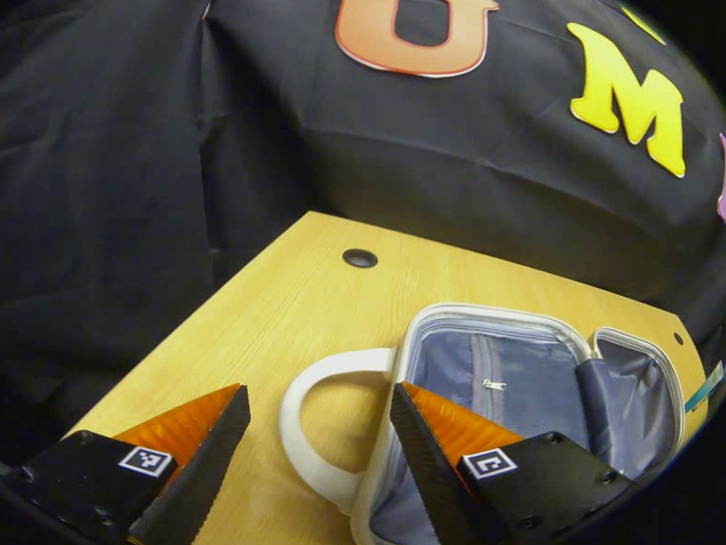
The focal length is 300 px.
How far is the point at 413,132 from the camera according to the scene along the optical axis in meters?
0.411

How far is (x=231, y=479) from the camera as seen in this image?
0.416ft

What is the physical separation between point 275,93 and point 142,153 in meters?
0.259

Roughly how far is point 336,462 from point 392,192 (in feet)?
1.451

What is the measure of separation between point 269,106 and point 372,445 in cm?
55.1

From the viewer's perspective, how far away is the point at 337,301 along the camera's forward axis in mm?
310

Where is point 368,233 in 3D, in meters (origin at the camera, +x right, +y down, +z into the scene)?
(0.010, -0.071, 0.478)

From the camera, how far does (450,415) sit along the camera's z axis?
112 millimetres

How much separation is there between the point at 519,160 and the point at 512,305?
0.258 m

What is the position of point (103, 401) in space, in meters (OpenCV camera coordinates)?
(-0.190, 0.114, 0.135)

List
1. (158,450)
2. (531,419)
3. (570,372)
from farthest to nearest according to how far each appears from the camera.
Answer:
(570,372)
(531,419)
(158,450)

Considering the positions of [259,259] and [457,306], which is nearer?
[457,306]

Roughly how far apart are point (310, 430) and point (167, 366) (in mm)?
126

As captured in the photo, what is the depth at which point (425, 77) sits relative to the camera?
35.3cm

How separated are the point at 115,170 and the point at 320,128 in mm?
362

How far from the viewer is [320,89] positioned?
39.1 centimetres

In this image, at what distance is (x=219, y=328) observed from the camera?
23.8cm

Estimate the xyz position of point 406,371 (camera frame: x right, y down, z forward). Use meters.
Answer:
(0.030, 0.075, 0.186)

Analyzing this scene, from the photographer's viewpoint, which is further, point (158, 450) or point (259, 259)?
point (259, 259)

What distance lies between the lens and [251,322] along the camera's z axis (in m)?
0.255

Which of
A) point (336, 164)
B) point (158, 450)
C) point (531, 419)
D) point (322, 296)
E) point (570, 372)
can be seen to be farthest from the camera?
point (336, 164)

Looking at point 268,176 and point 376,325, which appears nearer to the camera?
point 376,325

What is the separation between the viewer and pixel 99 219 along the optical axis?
33.9 centimetres
